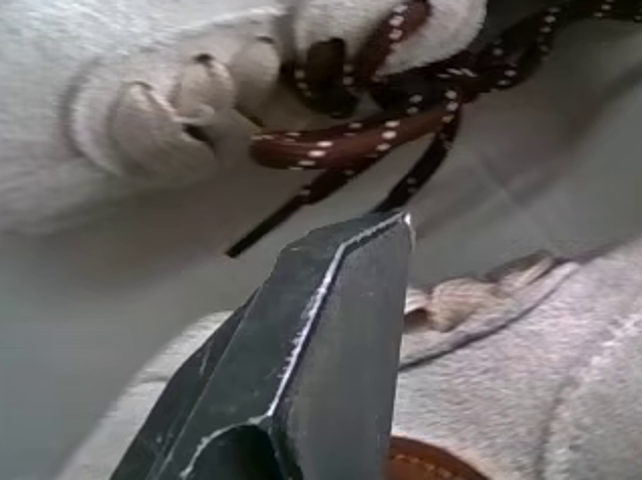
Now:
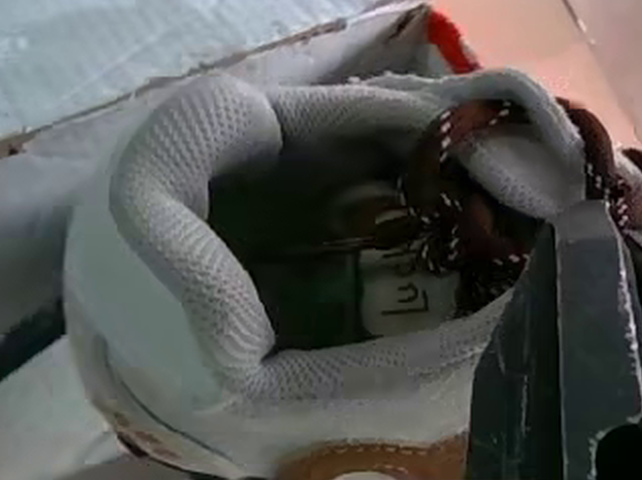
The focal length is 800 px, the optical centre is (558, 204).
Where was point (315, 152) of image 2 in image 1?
moved
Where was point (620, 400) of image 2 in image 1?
on the gripper
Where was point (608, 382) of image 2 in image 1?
on the gripper
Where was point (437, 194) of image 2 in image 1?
moved
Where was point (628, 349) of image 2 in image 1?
on the gripper
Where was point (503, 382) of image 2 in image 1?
on the gripper
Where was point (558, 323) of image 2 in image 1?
on the gripper
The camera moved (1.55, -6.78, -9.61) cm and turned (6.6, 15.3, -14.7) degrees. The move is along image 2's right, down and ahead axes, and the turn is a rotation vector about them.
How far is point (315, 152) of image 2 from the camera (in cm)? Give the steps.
Match in image 1: it moved, so can't triangulate
Depth by eye ≈ 12.0 cm
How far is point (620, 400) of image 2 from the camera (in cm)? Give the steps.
Match in image 1: it moves with the camera, so can't triangulate
Depth by eye ≈ 6.5 cm
